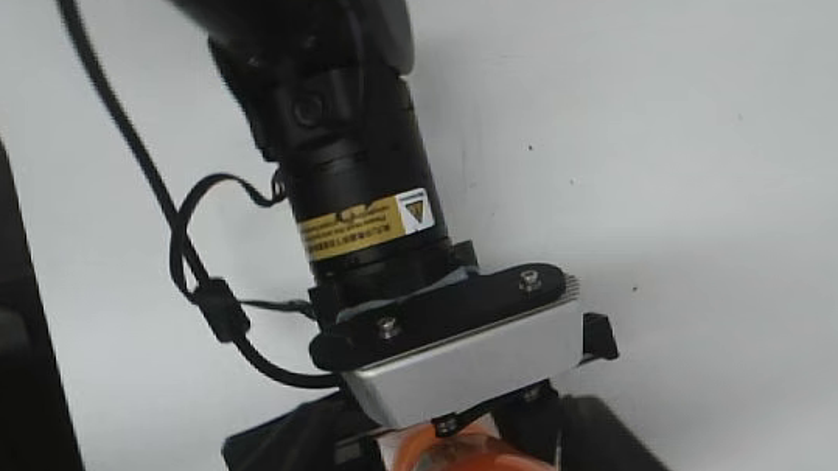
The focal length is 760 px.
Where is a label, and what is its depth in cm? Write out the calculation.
Location: (358, 227)
Opposite edges: (305, 243), (430, 206)
Apparent span = sqrt((430 - 305)^2 + (243 - 206)^2) = 130 px
Actual span: about 4.7 cm
Depth = focal length * actual span / apparent span = 760 * 4.7 / 130 = 27.5 cm
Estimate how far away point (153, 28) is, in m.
0.411
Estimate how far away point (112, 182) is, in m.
0.400
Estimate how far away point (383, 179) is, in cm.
26.2
